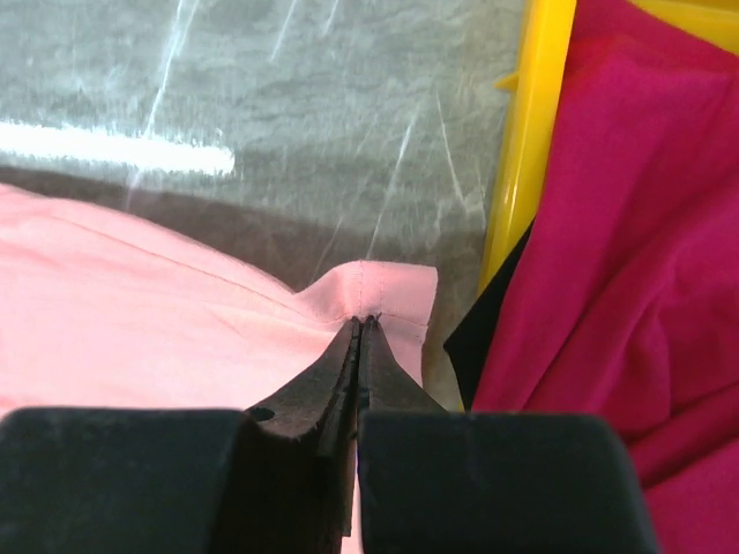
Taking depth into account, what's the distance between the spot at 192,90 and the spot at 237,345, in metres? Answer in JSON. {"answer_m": 0.118}
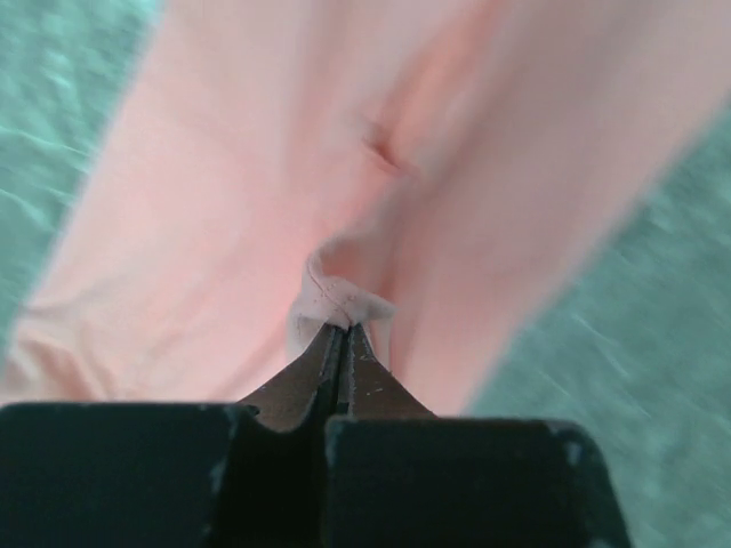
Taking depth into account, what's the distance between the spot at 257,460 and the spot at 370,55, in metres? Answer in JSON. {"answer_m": 0.183}
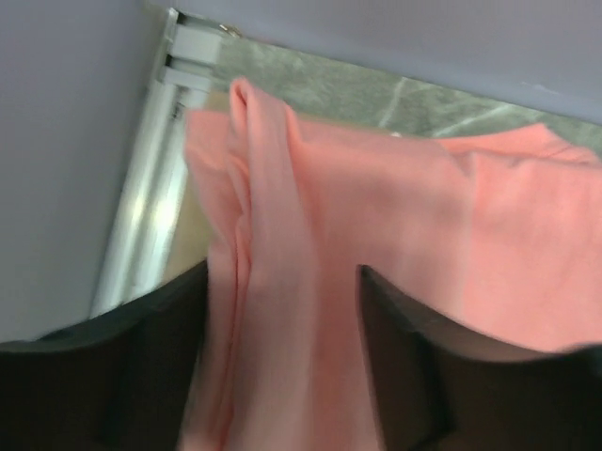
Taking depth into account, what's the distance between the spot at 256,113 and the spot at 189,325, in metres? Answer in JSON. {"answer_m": 0.087}
